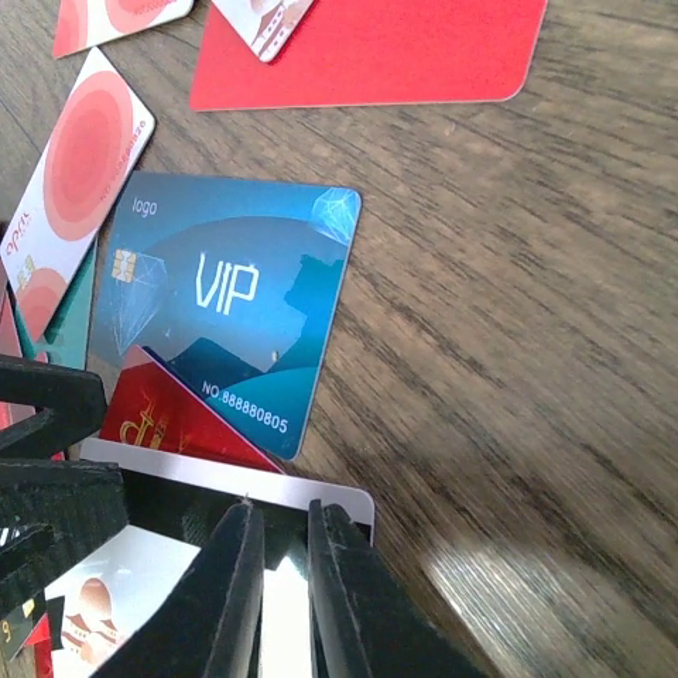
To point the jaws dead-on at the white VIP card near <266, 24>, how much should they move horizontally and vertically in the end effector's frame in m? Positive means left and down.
(+0.005, -0.083)
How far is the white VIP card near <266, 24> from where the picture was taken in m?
0.121
